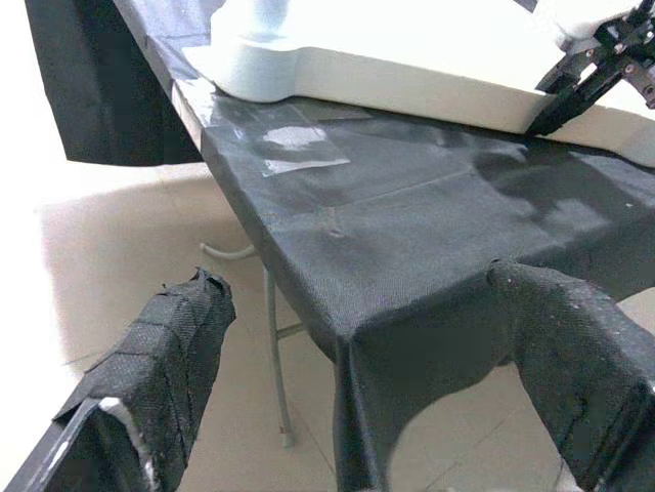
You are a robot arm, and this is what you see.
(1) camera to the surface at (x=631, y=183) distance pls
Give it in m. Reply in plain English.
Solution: It's roughly 0.332 m from the lens.
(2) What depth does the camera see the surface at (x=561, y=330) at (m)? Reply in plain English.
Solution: It's roughly 0.076 m from the lens.
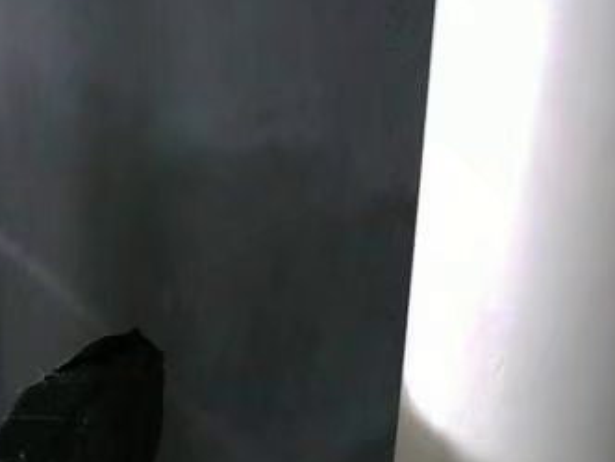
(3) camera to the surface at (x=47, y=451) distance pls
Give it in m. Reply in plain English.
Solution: It's roughly 0.068 m from the lens.
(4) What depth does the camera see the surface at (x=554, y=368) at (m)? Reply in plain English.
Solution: It's roughly 0.068 m from the lens.
